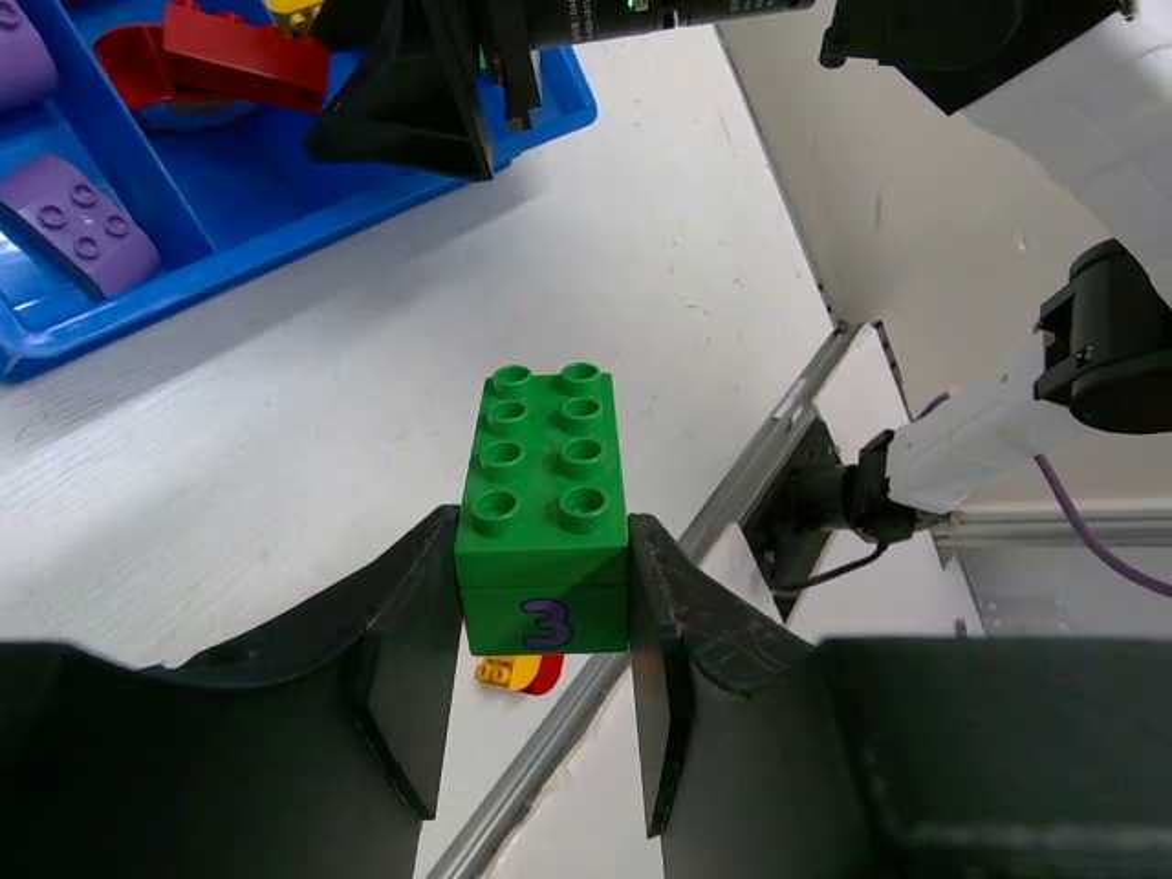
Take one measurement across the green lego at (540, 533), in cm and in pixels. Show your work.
Physical size ≈ 6.5 cm
Edge pixels: (534, 371), (546, 653)
Size in the image = √((546 - 534)² + (653 - 371)²) = 282 px
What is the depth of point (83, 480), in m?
0.313
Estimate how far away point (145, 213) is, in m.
0.321
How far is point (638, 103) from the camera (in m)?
0.616
